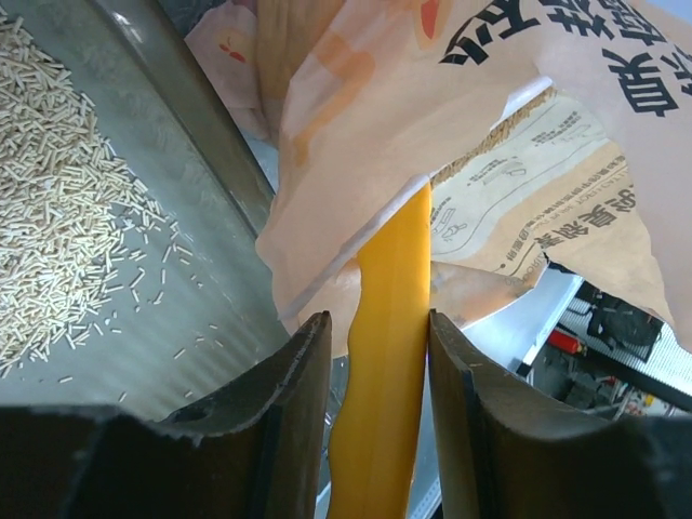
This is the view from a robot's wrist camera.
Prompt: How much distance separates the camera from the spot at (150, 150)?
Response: 236mm

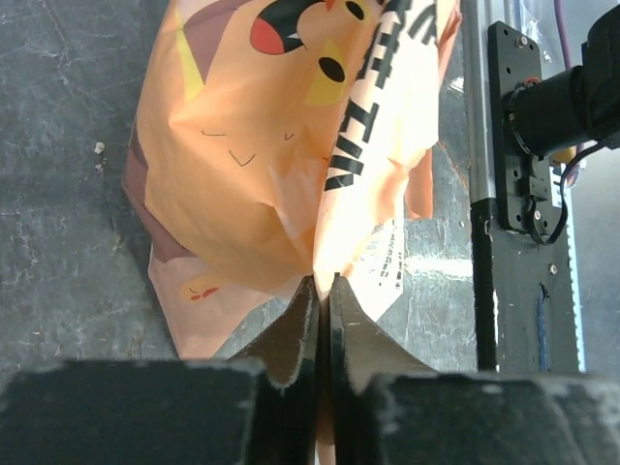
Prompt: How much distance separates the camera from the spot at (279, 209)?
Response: 136mm

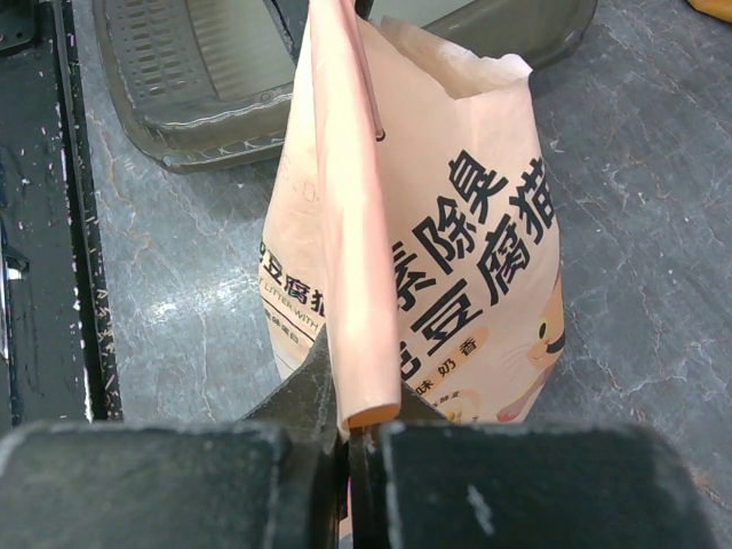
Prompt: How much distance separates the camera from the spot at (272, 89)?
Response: 320mm

